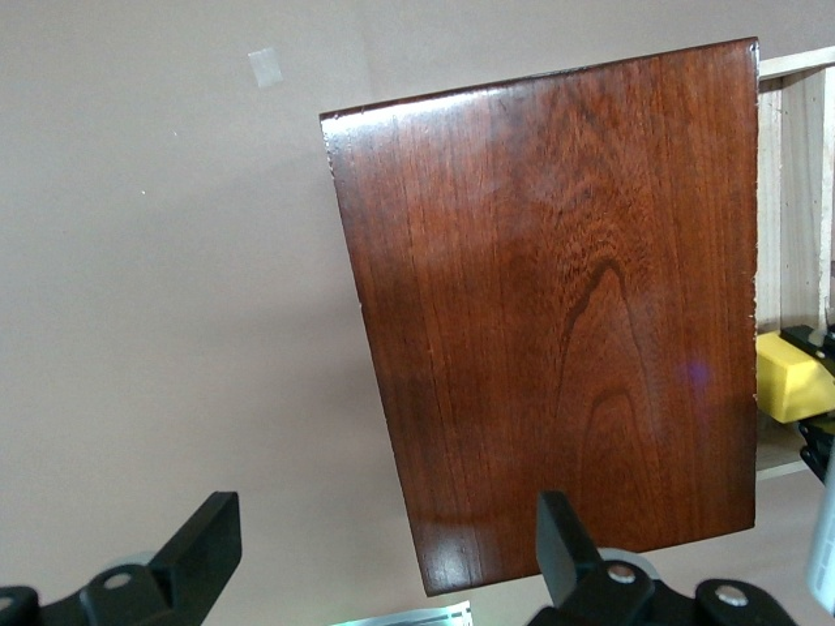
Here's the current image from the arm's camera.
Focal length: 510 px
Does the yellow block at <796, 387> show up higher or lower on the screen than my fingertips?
In the image, the yellow block at <796, 387> appears higher than the fingertips.
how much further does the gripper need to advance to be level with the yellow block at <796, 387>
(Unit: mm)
Around 211 mm forward.
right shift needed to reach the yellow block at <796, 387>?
Yes.
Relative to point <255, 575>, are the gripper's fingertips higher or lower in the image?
In the image, the gripper's fingertips appear higher than point <255, 575>.
